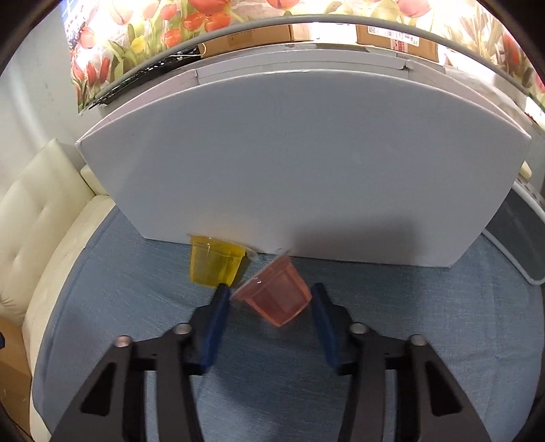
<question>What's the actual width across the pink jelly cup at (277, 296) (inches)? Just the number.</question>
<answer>1.2</answer>
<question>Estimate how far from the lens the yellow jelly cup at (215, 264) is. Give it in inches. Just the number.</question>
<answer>5.3</answer>
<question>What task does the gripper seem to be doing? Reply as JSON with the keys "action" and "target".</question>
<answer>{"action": "picking up or placing", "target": "small pink cup"}</answer>
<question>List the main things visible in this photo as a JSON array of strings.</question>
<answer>["black gripper fingers", "small pink cup", "small yellow cup", "large white box or bin", "blue-grey fabric surface", "cream padded furniture", "tulip-patterned material", "brown cardboard boxes"]</answer>
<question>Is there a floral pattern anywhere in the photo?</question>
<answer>Yes, there is a floral pattern along the top of the photo.</answer>
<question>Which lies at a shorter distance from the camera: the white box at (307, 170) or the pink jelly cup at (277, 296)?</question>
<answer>white box</answer>
